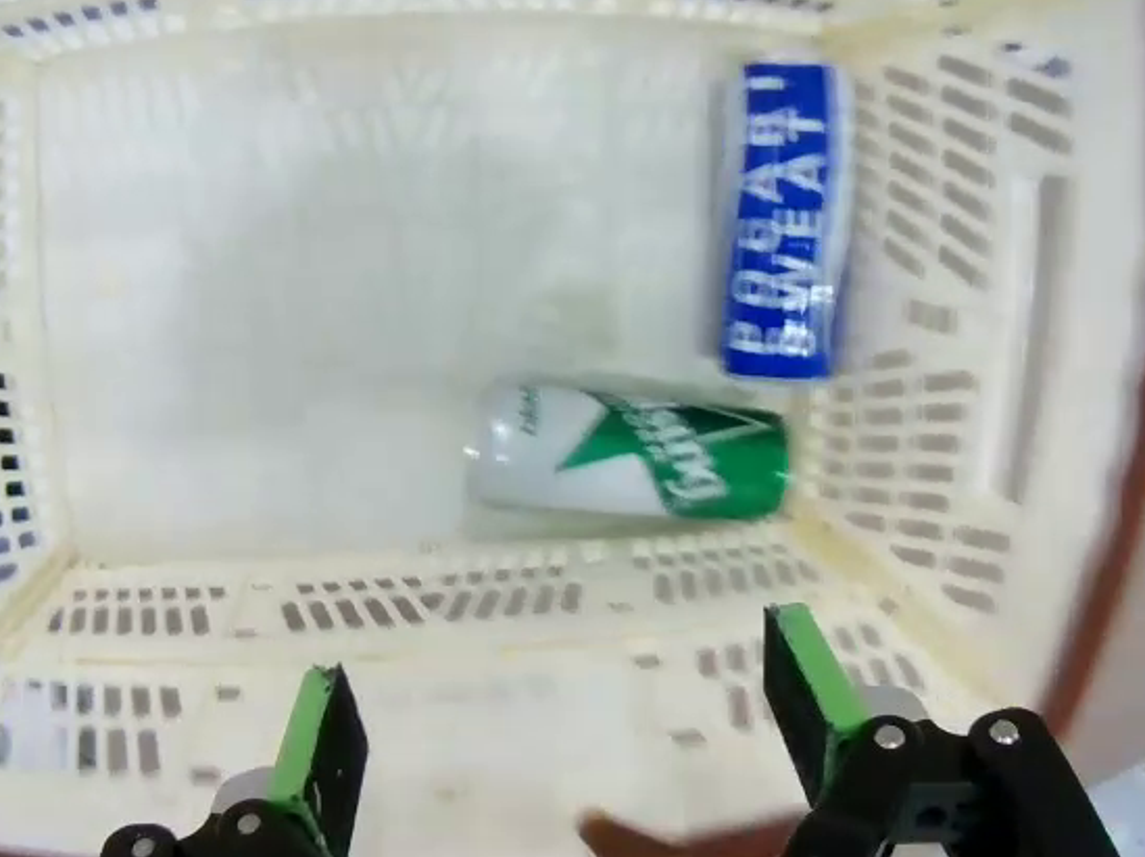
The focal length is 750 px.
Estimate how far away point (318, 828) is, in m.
0.097
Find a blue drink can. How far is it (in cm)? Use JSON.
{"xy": [787, 247], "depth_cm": 27.9}
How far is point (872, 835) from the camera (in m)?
0.075
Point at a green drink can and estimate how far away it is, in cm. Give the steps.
Location: (630, 453)
Edges: (478, 441), (788, 462)
Apparent span = sqrt((788 - 478)^2 + (462 - 441)^2) = 311 px
Actual span ≈ 13.1 cm
Depth = focal length * actual span / apparent span = 750 * 13.1 / 311 = 31.6 cm
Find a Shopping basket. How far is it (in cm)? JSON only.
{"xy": [253, 257], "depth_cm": 29.7}
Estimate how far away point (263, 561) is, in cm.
32.7
